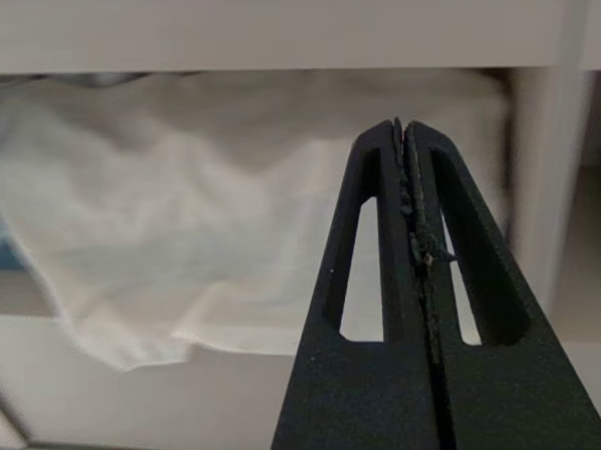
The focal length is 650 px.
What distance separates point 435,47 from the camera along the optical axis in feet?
1.734

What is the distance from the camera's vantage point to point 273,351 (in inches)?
33.78

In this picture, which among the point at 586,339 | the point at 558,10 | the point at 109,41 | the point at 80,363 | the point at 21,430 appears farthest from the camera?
the point at 21,430

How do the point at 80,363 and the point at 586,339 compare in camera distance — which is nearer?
the point at 586,339

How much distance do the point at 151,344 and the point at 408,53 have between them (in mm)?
552

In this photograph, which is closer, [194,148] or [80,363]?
[194,148]

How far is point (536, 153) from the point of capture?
24.11 inches

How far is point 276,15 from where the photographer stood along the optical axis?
0.532 meters

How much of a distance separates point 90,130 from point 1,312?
0.935ft

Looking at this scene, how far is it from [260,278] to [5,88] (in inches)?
18.76

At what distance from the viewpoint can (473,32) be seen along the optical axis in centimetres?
51.3

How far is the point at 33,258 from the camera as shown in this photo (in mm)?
900

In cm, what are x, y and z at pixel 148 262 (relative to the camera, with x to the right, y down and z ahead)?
(-20.1, 4.8, 89.9)

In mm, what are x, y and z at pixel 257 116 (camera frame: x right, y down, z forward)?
(-53, -142, 840)

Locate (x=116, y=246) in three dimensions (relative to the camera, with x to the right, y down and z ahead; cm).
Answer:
(-24.3, 2.6, 89.6)

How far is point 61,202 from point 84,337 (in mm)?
183

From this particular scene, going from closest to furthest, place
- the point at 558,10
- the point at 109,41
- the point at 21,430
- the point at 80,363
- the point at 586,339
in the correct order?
the point at 558,10 < the point at 109,41 < the point at 586,339 < the point at 80,363 < the point at 21,430

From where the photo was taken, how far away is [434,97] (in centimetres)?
80.1

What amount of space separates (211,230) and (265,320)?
0.135m

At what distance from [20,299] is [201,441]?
373 mm

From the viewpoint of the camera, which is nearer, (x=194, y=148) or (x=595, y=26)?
(x=595, y=26)

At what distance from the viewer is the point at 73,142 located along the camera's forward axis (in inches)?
35.08

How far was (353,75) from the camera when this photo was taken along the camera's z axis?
85.6cm
